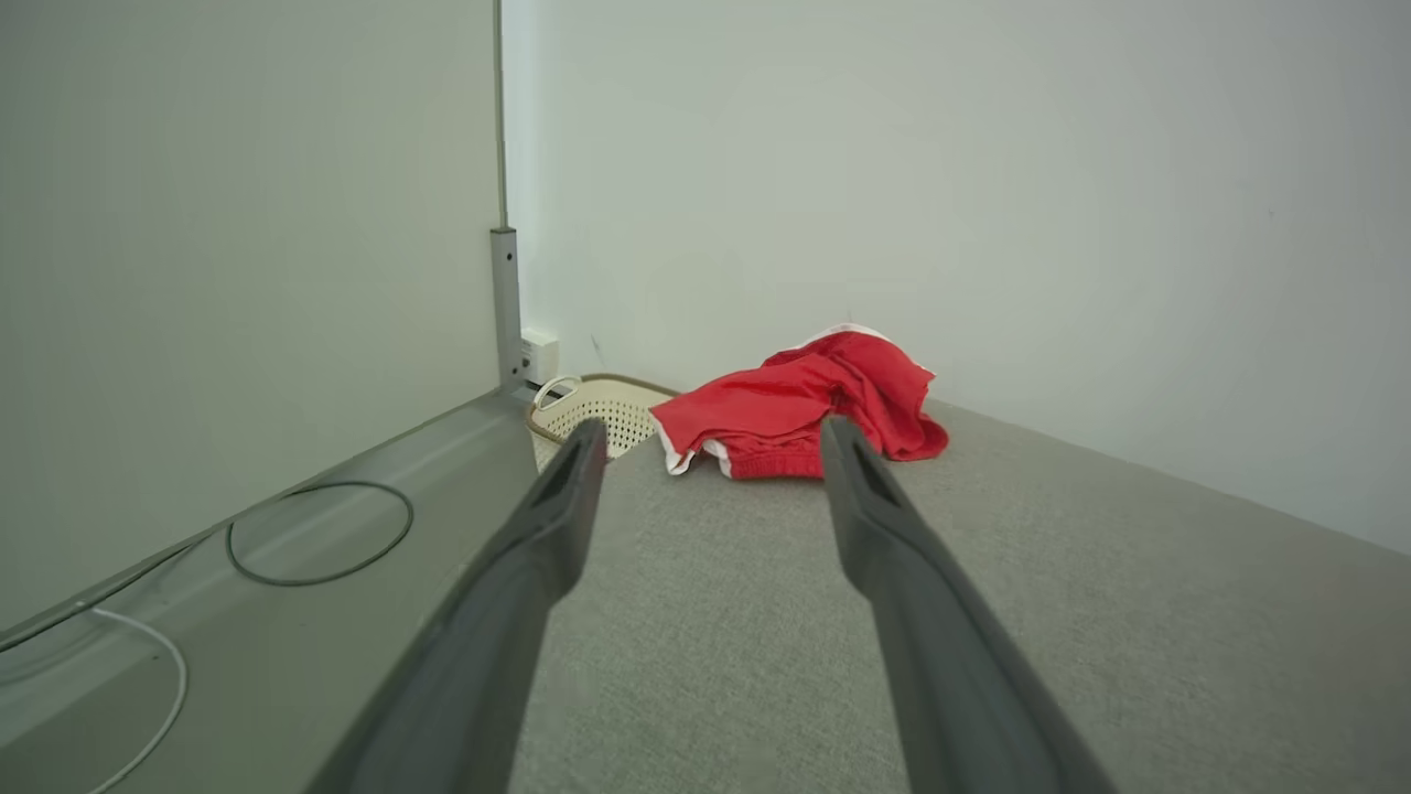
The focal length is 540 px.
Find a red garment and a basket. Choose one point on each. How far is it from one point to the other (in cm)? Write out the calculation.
Red garment: pixel (752, 415), depth ≈ 42.1 cm
Basket: pixel (610, 398), depth ≈ 92.8 cm
Offset across the image ≈ 19.6 cm
Depth offset = 92.8 − 42.1 = 50.7 cm
Straight-line distance = √(offset across the image² + depth offset²) = √(19.6² + 50.7²) = 54.4 cm
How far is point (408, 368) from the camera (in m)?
0.82
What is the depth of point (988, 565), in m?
0.32
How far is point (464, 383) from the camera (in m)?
0.92
